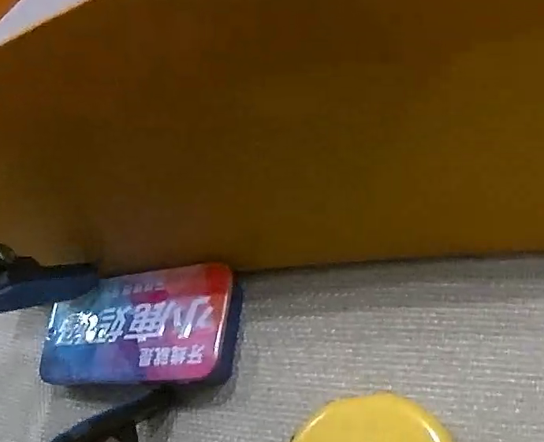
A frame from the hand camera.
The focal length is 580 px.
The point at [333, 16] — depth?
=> 128 mm
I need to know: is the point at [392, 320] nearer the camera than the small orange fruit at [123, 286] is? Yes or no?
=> not in view
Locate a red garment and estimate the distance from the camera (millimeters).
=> not found
